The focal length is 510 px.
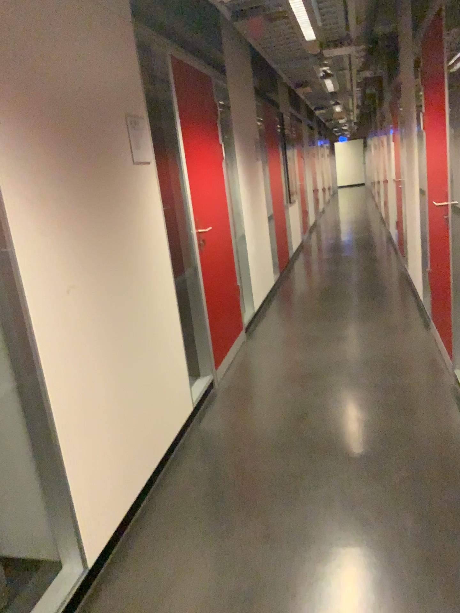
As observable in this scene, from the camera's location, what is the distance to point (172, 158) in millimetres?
3129

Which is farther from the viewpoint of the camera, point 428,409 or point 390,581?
point 428,409

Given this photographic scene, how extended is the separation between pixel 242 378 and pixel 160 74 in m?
2.02

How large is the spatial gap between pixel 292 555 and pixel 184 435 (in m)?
1.11

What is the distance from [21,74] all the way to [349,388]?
2.46 m

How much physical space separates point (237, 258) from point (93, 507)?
2791mm

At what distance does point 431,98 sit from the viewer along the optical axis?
3.06 metres

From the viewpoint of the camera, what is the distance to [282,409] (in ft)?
9.97

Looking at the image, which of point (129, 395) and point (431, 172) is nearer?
point (129, 395)

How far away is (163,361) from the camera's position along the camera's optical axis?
2.61 meters

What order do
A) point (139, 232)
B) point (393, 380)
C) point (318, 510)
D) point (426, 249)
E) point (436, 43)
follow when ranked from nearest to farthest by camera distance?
point (318, 510) < point (139, 232) < point (436, 43) < point (393, 380) < point (426, 249)

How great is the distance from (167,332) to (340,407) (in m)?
1.10

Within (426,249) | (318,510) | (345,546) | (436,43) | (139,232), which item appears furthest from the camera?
(426,249)

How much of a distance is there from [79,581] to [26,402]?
67cm

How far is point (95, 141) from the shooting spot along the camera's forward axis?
2.08 metres

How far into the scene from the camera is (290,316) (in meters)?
4.81

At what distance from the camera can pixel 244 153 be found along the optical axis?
4738 millimetres

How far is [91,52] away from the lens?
207cm

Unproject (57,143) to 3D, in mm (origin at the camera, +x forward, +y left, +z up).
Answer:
(1806, 604, 550)

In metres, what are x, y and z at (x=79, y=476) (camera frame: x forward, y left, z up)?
(1.81, 0.53, -0.62)

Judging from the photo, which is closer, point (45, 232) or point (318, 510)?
point (45, 232)

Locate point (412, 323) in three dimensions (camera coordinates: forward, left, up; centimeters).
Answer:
(421, -150, -19)

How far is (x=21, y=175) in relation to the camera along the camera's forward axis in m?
1.60
